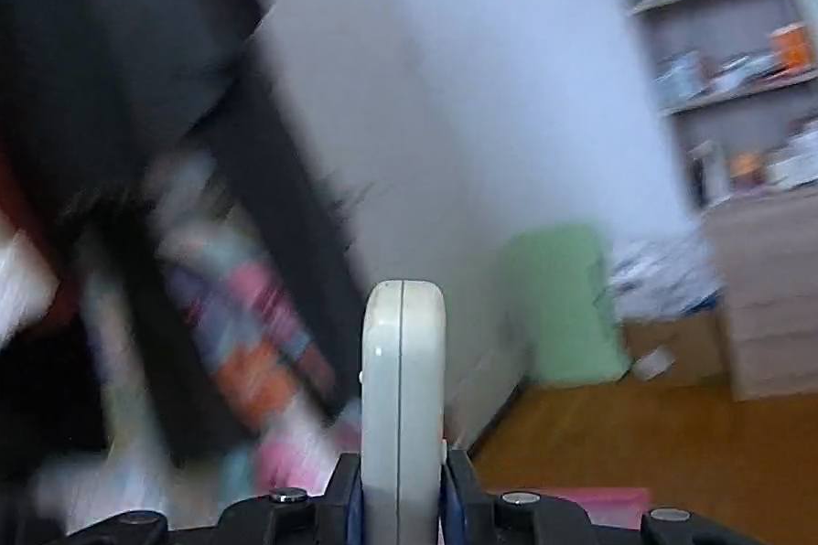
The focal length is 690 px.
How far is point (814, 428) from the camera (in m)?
1.604
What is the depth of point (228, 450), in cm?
103.5
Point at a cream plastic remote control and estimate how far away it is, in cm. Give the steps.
Location: (402, 415)
Edges: (360, 470), (441, 470)
Span in pixels = 441 − 360 = 81 px
True span ≈ 1.4 cm
Depth = focal length × true span ÷ span in pixels = 690 × 1.4 ÷ 81 = 11.9 cm
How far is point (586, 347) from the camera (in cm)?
245.0
